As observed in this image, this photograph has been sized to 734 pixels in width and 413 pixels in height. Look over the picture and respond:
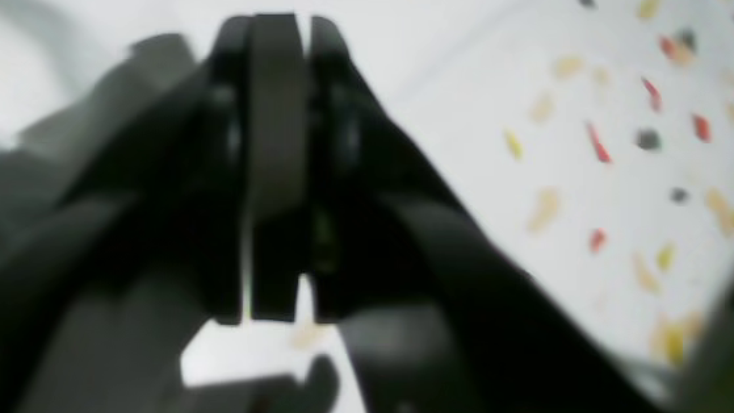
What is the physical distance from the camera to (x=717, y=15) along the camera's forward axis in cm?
25.0

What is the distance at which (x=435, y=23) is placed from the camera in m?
0.18

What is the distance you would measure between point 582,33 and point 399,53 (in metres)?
0.07

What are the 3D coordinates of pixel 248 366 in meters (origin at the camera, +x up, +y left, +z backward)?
(-0.032, 0.025, -0.149)

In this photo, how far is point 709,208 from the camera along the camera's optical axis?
0.24 metres

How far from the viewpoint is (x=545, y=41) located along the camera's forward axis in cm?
20.5

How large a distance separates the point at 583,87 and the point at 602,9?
0.03m

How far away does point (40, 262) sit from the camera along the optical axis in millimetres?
67

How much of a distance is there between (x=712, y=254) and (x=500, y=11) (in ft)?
0.35

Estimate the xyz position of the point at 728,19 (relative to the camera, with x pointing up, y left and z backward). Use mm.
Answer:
(64, -121, -253)

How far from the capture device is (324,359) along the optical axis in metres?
0.16

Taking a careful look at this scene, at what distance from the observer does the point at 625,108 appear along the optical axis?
0.22 m

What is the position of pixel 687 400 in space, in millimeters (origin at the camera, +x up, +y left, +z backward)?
(-54, -89, -223)

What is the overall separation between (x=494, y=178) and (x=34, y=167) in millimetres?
114

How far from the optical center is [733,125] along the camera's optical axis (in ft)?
0.81

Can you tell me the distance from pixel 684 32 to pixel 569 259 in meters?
0.09

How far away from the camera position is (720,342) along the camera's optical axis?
23.3 centimetres
